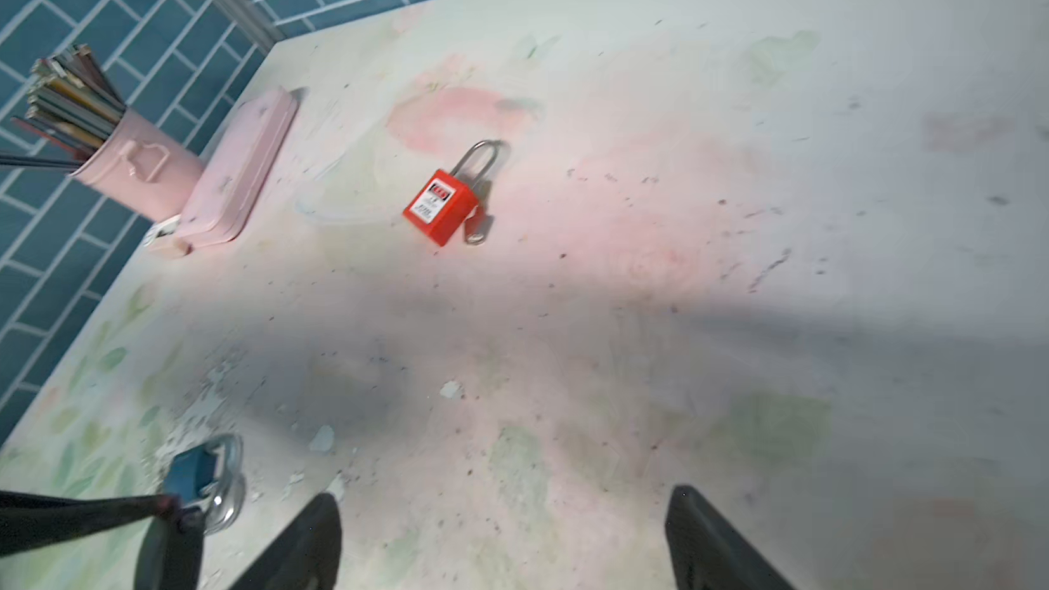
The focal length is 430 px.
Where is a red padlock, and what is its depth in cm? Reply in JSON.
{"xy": [438, 210], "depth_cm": 31.6}
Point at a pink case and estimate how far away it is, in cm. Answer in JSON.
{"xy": [231, 181], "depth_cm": 47.3}
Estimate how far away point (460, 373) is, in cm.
26.8
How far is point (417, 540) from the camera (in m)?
0.233
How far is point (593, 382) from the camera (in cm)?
22.9
